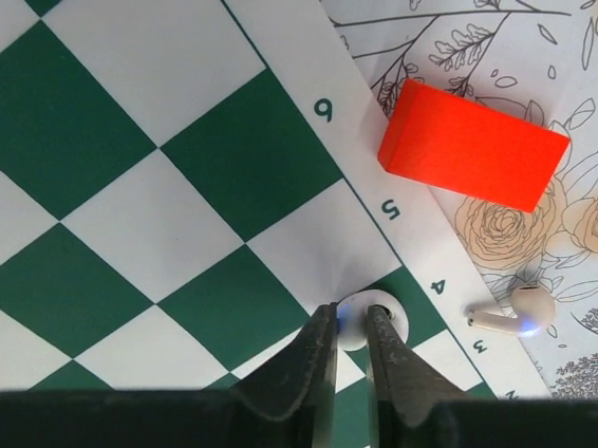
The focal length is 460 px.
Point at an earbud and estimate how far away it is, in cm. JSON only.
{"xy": [530, 298], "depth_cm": 16.3}
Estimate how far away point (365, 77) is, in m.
0.124
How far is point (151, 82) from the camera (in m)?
0.115
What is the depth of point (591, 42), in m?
0.129
